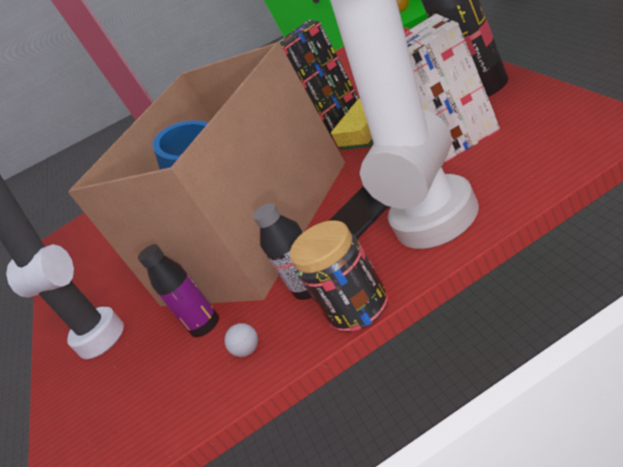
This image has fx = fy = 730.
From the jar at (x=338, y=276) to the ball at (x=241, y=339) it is 16.3 centimeters.
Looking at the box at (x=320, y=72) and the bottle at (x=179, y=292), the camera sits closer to the bottle.
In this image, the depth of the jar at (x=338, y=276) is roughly 77.6 centimeters.
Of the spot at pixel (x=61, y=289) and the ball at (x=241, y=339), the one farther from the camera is the spot at pixel (x=61, y=289).
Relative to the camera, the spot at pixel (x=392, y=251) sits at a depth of 90.9 centimeters.
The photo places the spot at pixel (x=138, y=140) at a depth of 107.3 centimeters.
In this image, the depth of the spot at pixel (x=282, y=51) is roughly 105.0 centimeters.
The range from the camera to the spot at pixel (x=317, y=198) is 108.4 centimeters.
